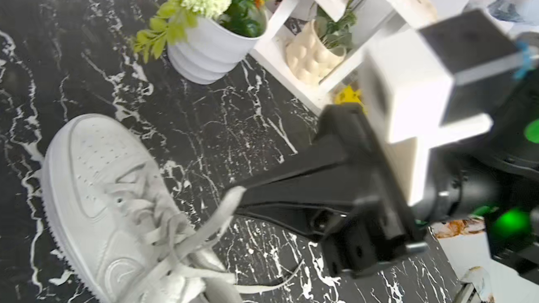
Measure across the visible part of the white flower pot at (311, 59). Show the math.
Real size ≈ 9.1 cm
Opposite edges: (294, 38), (330, 71)
Apparent size = √((330 - 294)² + (71 - 38)²) = 49 px
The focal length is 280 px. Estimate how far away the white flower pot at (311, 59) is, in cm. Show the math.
Distance from the camera = focal length × real size / apparent size = 280 × 9.1 / 49 = 52.0 cm
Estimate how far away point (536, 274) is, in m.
0.18
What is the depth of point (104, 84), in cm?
34.3
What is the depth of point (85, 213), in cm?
23.4
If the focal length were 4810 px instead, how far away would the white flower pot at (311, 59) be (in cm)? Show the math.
Distance from the camera = focal length × real size / apparent size = 4810 × 9.1 / 49 = 893.3 cm
